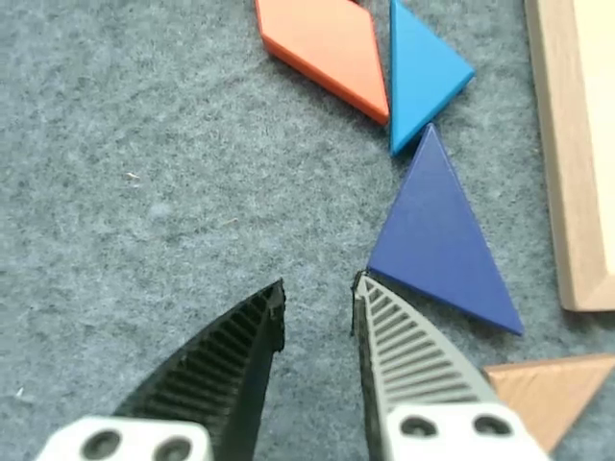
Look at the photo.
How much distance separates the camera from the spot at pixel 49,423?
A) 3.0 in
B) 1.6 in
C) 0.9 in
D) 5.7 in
D
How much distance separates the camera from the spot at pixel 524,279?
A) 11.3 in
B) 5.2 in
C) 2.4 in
B
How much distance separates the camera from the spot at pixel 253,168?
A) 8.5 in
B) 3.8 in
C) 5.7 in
C
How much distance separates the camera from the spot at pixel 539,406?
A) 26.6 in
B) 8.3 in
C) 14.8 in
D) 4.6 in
D
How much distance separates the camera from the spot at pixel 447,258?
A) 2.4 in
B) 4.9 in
B
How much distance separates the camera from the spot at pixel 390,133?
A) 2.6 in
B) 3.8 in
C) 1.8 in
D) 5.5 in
D
